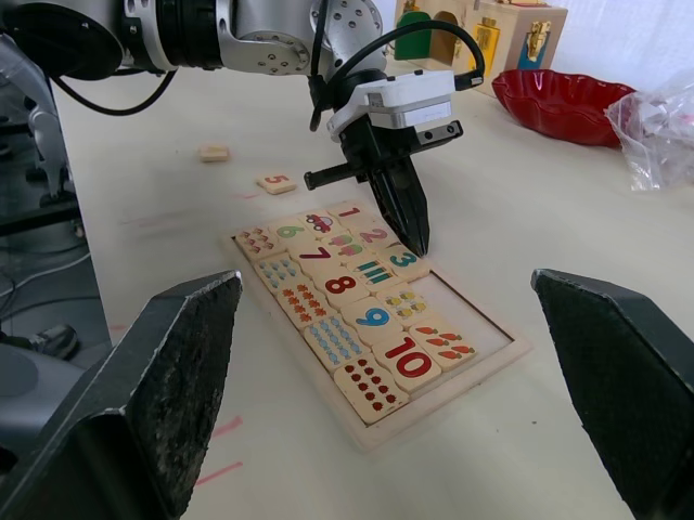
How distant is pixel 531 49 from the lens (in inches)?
25.06

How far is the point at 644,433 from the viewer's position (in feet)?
0.215

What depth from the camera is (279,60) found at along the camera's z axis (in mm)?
314

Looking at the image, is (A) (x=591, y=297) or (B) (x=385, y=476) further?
(B) (x=385, y=476)

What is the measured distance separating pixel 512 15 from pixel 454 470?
2.096 feet

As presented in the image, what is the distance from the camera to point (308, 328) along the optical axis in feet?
0.848

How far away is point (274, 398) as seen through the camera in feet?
0.735

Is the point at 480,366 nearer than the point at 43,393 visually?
Yes

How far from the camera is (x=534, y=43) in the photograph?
2.079 ft

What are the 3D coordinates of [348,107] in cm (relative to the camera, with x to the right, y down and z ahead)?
(0.3, -10.5, 29.2)

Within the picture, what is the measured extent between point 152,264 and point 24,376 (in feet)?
0.607

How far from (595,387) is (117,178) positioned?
16.78 inches

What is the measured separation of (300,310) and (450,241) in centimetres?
14.2

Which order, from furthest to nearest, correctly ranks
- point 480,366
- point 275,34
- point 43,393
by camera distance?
point 43,393
point 275,34
point 480,366

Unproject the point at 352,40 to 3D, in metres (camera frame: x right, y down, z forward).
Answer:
(0.007, -0.156, 0.299)

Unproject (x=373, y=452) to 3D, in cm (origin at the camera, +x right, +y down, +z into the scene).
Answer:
(1.4, 9.3, 20.3)

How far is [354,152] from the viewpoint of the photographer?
31.4 centimetres

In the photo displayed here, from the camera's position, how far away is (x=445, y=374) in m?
0.238

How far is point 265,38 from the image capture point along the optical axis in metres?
0.299

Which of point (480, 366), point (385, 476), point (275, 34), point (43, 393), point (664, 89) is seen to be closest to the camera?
point (385, 476)

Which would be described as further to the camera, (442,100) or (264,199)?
(264,199)

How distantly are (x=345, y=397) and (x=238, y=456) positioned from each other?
0.197 feet

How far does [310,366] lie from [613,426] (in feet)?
0.596
